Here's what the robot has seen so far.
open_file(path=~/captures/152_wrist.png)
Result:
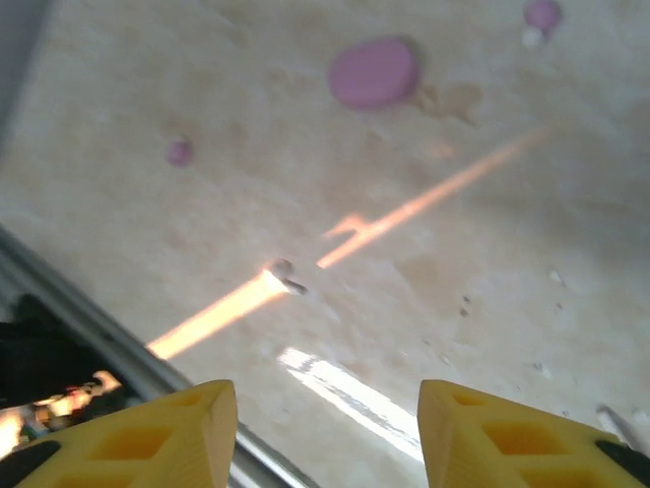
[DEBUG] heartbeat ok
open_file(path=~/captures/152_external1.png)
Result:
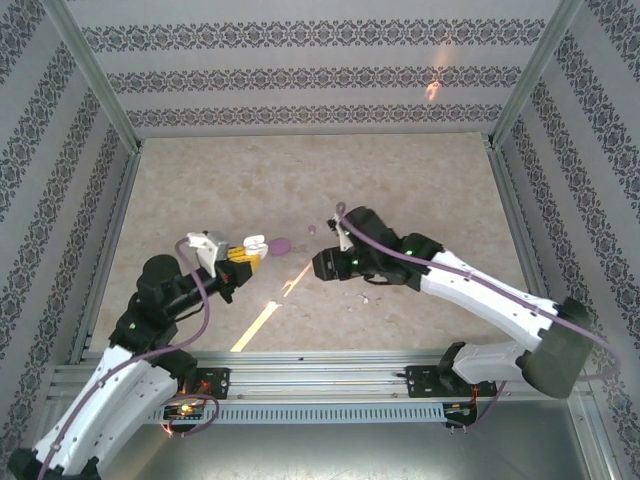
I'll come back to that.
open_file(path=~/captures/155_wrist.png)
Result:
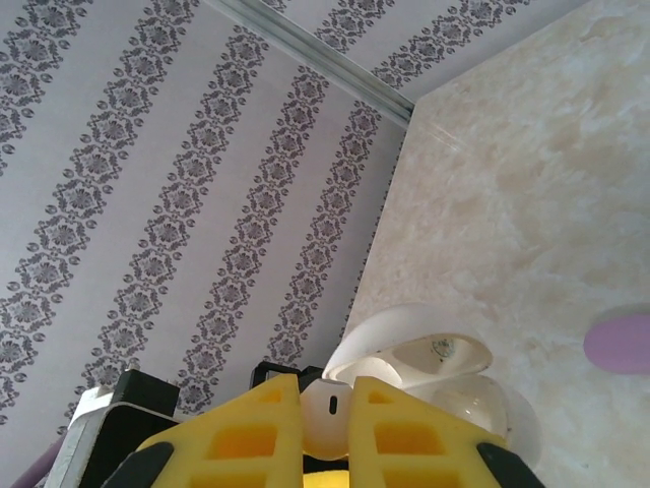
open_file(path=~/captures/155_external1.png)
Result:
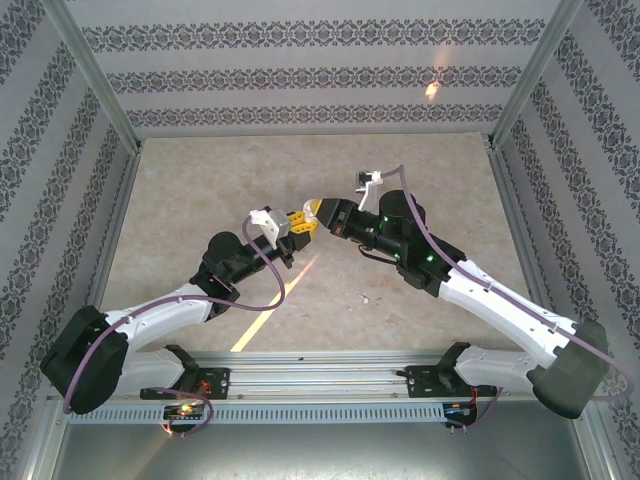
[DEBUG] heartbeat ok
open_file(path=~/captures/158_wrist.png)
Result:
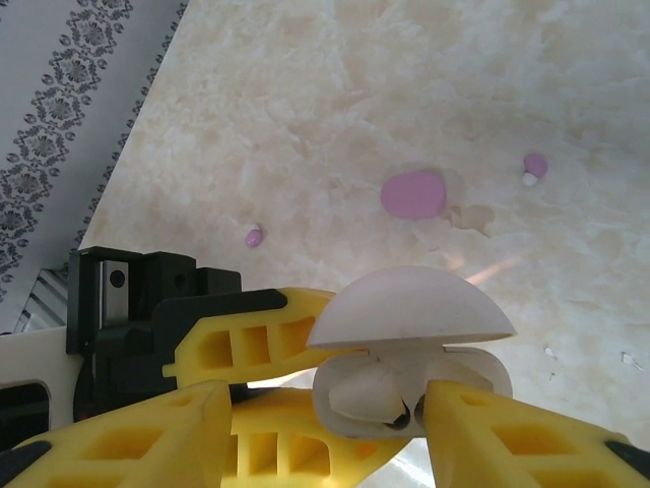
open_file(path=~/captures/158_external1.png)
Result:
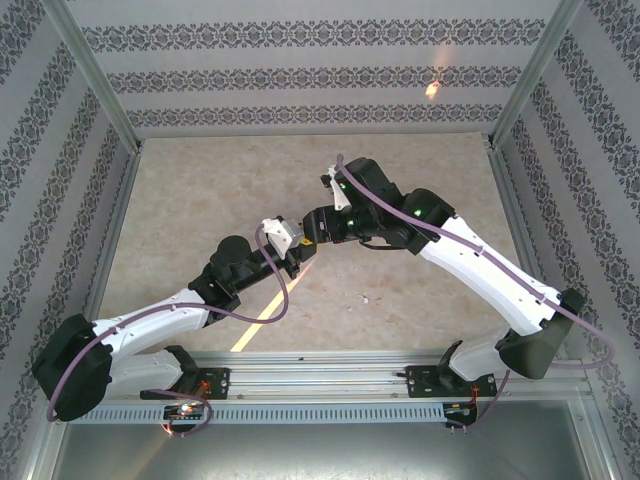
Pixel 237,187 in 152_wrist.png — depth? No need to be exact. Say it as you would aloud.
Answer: Three hundred thirty-five millimetres.
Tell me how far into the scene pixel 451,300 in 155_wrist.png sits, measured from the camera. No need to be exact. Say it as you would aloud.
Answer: Five hundred seventeen millimetres.
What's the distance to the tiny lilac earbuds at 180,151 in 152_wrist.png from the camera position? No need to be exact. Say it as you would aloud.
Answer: Three hundred fifty-five millimetres.
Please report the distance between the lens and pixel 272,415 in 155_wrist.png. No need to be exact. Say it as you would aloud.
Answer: Seventy-three millimetres.
